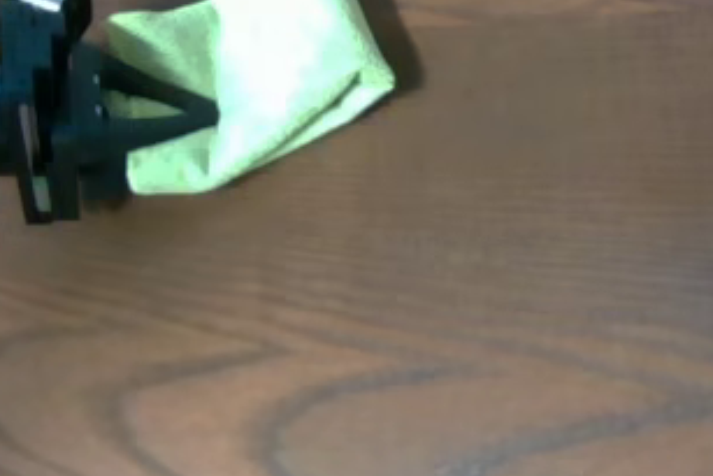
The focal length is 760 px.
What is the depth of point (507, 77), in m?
0.365
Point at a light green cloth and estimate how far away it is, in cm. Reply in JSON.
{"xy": [265, 47], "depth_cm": 37.6}
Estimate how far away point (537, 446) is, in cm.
29.9
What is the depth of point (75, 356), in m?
0.400
